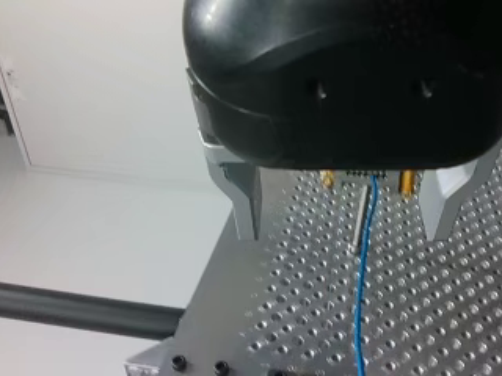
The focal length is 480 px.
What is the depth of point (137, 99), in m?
1.49
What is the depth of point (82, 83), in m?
1.47
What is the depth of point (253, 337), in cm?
36.1
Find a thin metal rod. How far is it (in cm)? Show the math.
Pixel: (129, 318)
Opposite edges: (71, 326), (76, 295)
Size in the image = √((76 − 71)² + (326 − 295)²) = 31 px
Physical size ≈ 2.6 cm
Depth = focal length × physical size ÷ size in the image = 480 × 2.6 ÷ 31 = 40.3 cm
